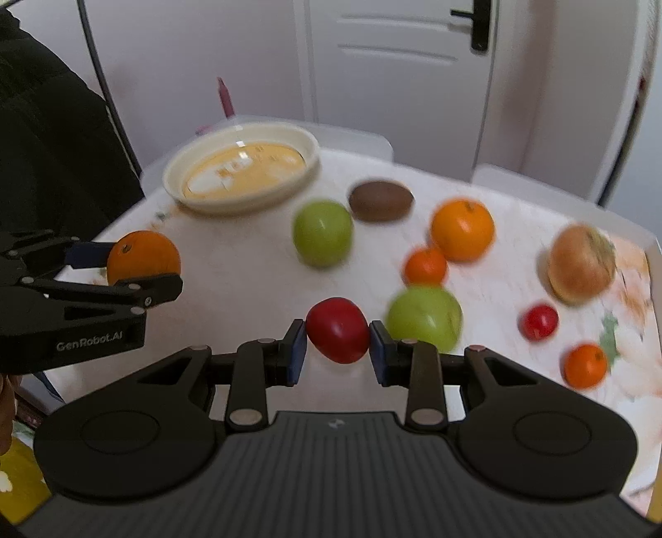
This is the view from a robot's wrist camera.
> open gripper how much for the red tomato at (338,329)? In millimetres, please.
26 millimetres
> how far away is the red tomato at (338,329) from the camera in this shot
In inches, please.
5.2 inches
